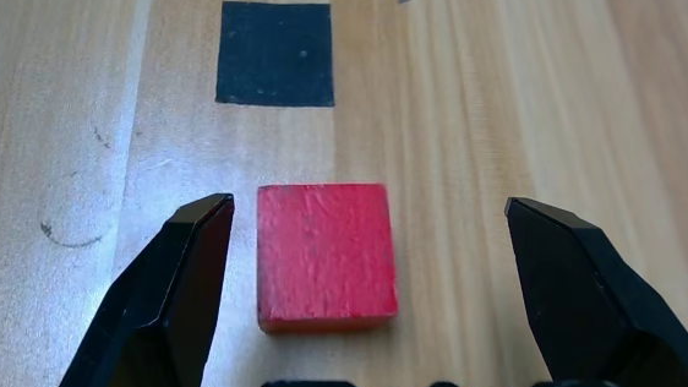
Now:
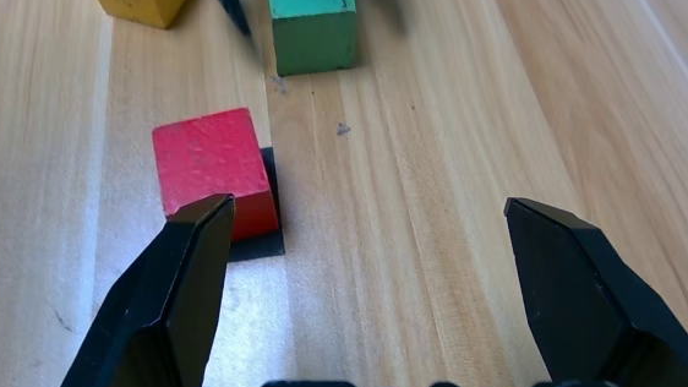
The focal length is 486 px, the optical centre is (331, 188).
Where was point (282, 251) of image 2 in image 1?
[331, 104]
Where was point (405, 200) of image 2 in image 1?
[462, 74]
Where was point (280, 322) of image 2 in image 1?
[324, 169]
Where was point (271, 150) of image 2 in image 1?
[328, 6]
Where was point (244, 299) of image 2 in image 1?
[289, 143]
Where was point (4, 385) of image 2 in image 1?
[38, 188]
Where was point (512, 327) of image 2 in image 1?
[557, 206]
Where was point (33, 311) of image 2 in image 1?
[71, 124]
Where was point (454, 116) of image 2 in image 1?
[520, 3]
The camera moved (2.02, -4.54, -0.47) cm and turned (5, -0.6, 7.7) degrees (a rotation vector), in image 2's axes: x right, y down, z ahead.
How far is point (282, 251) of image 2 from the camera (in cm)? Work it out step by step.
Same point in image 1: (331, 104)
Lens distortion: small
With the camera's turn undone = (331, 104) rotated by (-5, 0.6, -7.7) degrees = (328, 147)
Parallax in y = 147 - 251 = -104 px
Pixels from centre = 147 - 188 = -41 px
Depth = (focal length * move down - pixels from centre * move ahead) / parallax = (486 * (-4.54) - (-41) * (-0.47)) / (-104) = (-2206.44 - 19.27) / (-104) = -2225.71 / (-104) = 21.4 cm
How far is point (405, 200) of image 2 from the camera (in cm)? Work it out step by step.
Same point in image 1: (462, 74)
Lens distortion: small
With the camera's turn undone = (462, 74) rotated by (-5, 0.6, -7.7) degrees = (452, 101)
Parallax in y = 101 - 200 = -99 px
Pixels from centre = 101 - 188 = -87 px
Depth = (focal length * move down - pixels from centre * move ahead) / parallax = (486 * (-4.54) - (-87) * (-0.47)) / (-99) = (-2206.44 - 40.89) / (-99) = -2247.33 / (-99) = 22.7 cm
